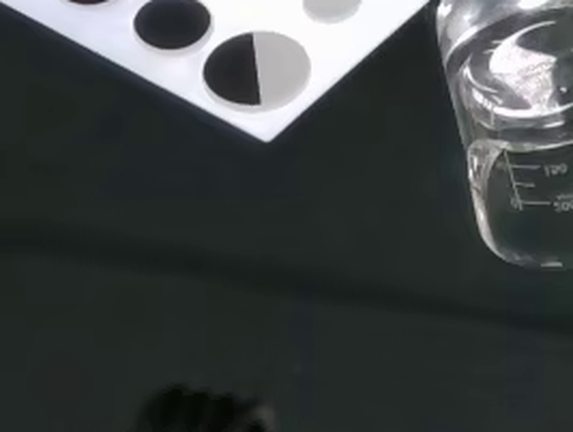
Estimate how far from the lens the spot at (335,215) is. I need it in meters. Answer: ~0.576 metres
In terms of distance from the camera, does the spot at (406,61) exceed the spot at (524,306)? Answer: nope
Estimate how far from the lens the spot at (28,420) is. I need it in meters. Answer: ~0.681 metres
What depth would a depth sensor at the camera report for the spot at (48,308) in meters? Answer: ~0.608 metres
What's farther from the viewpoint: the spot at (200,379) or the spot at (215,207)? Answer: the spot at (200,379)
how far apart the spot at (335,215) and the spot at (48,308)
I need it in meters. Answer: ~0.143 metres
